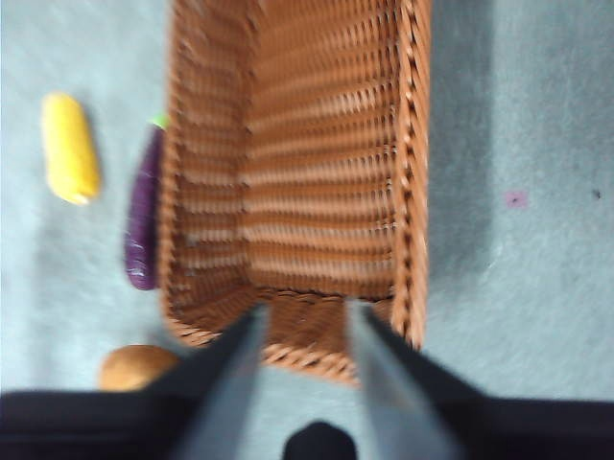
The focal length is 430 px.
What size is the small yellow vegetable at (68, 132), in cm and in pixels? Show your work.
Actual size ≈ 12.7 cm
Edges: (65, 94), (75, 203)
Apparent size = √((75 − 65)² + (203 − 94)²) = 109 px
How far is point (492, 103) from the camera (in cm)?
24.5
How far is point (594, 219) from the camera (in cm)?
21.7
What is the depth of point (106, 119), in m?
0.463
